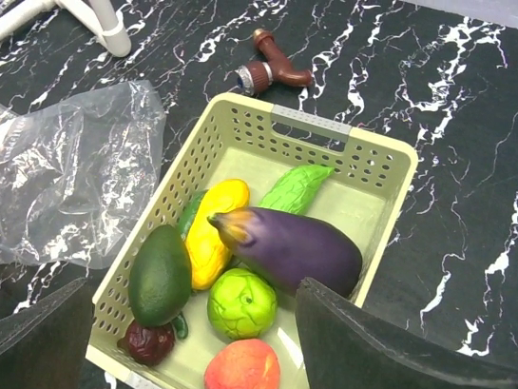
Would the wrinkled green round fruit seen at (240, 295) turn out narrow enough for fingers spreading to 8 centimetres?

Yes.

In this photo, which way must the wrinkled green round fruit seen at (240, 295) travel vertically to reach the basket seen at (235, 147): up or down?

Up.

